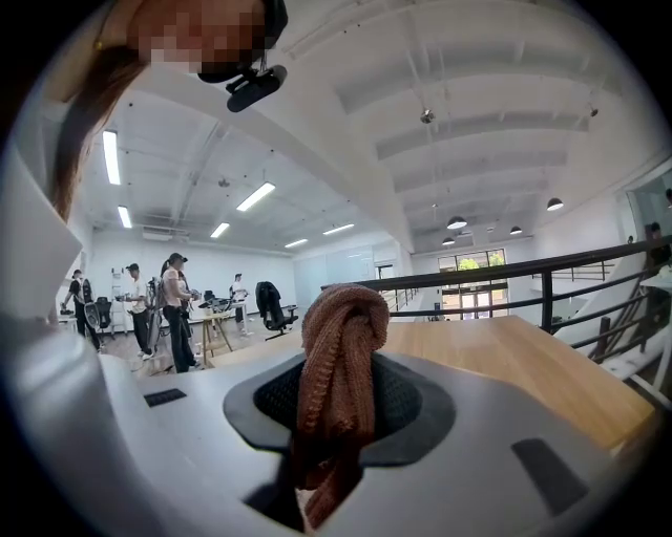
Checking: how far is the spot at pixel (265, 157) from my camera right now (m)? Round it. Approx. 2.69 m
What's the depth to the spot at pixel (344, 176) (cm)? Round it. Approx. 167 cm
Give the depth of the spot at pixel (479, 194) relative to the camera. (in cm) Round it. Approx. 373 cm
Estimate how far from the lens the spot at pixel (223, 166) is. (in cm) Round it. Approx. 257 cm
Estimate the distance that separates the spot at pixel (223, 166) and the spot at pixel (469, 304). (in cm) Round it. Approx. 1005 cm
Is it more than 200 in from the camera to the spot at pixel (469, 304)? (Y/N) Y
